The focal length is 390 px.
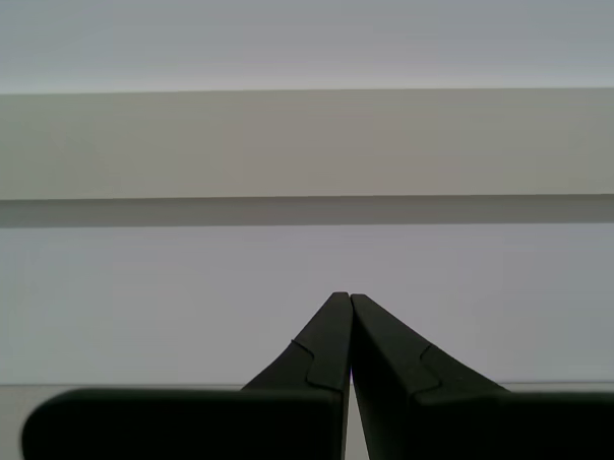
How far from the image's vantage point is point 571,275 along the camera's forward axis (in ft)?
1.705

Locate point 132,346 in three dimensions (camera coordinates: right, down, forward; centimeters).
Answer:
(-24.8, 16.6, 55.7)

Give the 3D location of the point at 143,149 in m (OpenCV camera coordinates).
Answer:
(-0.181, -0.089, 0.439)

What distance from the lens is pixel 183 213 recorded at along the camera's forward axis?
0.502 meters

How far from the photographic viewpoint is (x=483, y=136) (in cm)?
43.0

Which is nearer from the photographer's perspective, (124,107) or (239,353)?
(124,107)

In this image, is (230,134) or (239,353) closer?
(230,134)

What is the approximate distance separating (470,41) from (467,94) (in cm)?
5.7

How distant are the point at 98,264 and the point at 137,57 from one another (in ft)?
0.880

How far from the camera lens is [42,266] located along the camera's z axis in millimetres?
524

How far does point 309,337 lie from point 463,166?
1.366 ft

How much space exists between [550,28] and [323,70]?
242 millimetres

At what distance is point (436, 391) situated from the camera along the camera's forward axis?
0.056 metres

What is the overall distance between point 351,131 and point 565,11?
252 millimetres

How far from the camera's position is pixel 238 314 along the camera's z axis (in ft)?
1.775

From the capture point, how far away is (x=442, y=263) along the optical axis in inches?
20.31

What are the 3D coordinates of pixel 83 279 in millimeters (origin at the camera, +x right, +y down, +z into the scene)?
(-299, 67, 529)

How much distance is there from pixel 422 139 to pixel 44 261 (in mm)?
503

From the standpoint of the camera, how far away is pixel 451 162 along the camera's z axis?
44.0cm

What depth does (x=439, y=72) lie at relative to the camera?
42.3cm
